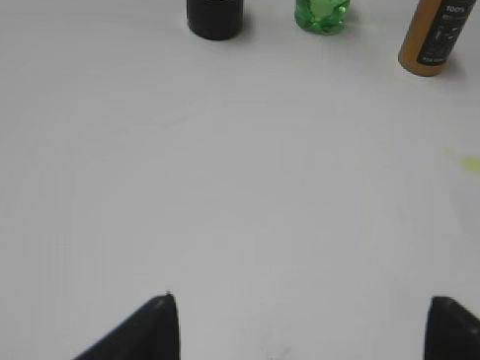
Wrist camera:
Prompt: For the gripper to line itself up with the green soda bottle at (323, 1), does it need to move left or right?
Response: right

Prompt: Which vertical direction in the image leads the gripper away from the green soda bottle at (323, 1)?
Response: down

